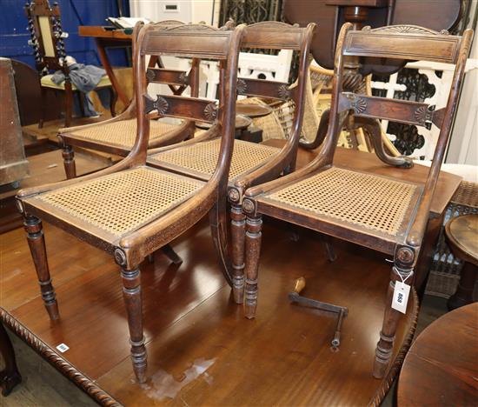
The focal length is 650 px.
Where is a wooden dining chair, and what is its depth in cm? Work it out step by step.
Pixel: (135, 186)
Edge pixels: (56, 316), (218, 30)
Span in the image = sqrt((218 - 56)**2 + (316 - 30)**2) = 329 px
True span ~ 83.5 cm
Depth = focal length * true span / span in the image = 650 * 83.5 / 329 = 165.0 cm
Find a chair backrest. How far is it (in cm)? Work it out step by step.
Pixel: (188, 104)
Edge pixels: (179, 26), (210, 181)
Span in the image = sqrt((210 - 179)**2 + (181 - 26)**2) = 158 px
True span ~ 42.3 cm
Depth = focal length * true span / span in the image = 650 * 42.3 / 158 = 174.0 cm
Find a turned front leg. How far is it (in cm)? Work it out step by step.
Pixel: (135, 319)
Edge pixels: (129, 270), (141, 382)
Span in the image = sqrt((141 - 129)**2 + (382 - 270)**2) = 113 px
True span ~ 25.4 cm
Depth = focal length * true span / span in the image = 650 * 25.4 / 113 = 146.1 cm
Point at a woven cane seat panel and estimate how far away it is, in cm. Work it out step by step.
Pixel: (122, 198)
Edge pixels: (31, 203), (200, 188)
Span in the image = sqrt((200 - 31)**2 + (203 - 188)**2) = 170 px
True span ~ 42.7 cm
Depth = focal length * true span / span in the image = 650 * 42.7 / 170 = 163.3 cm
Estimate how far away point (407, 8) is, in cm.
214.5
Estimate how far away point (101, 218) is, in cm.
154.9
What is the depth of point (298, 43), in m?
1.903
